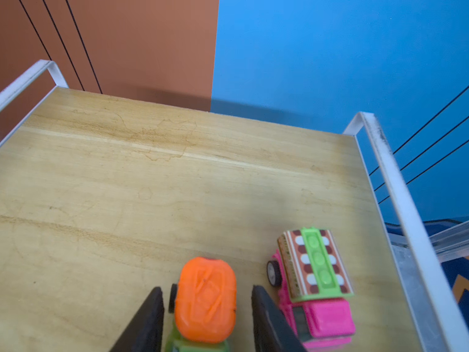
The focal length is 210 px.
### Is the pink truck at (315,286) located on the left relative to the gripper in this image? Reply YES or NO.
NO

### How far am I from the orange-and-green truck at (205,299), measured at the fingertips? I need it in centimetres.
Straight-line range from the fingertips to the orange-and-green truck at (205,299): 1.5 cm.

